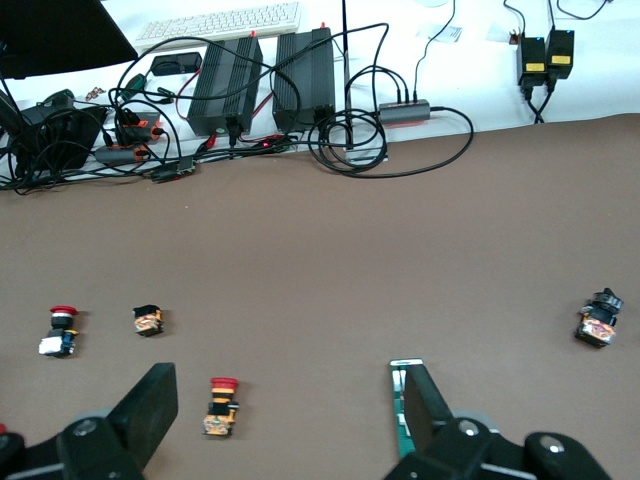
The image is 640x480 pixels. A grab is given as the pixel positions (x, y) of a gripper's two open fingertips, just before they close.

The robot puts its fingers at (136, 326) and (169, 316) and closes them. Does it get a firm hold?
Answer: Yes

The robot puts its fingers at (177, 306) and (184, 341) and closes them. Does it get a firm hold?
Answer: No

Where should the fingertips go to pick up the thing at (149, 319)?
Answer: [[133, 333], [168, 302]]

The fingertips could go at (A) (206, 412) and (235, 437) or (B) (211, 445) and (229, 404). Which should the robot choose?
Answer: A

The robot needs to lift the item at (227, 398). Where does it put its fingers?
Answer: [[208, 405], [246, 408]]

